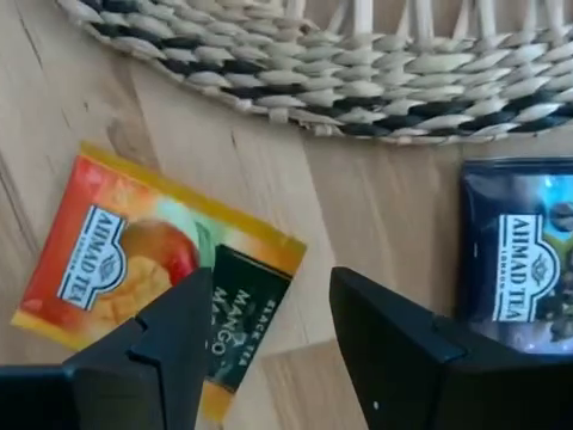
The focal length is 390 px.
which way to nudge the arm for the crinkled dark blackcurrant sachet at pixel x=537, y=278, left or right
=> My answer: right.
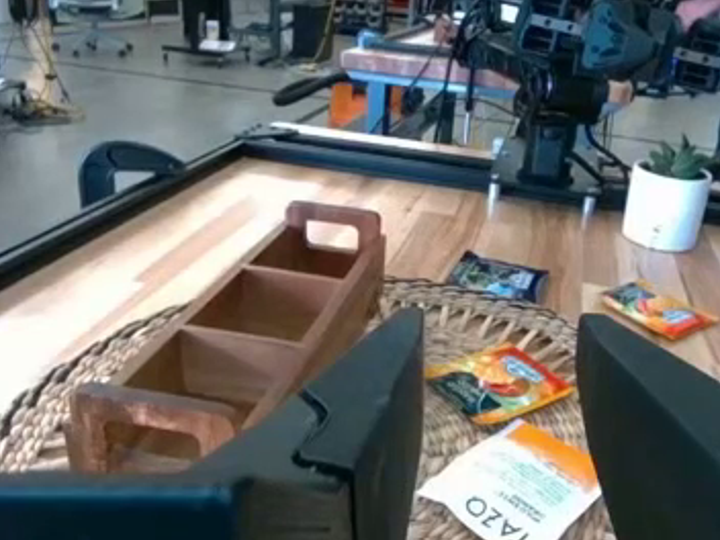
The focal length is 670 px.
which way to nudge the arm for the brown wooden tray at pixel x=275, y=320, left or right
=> My answer: left.
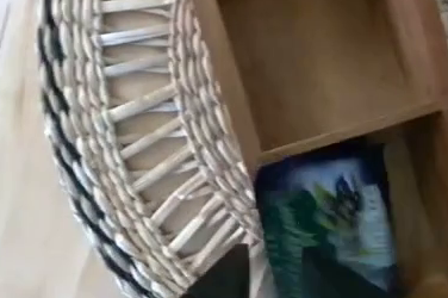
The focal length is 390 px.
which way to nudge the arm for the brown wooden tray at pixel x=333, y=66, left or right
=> My answer: right.
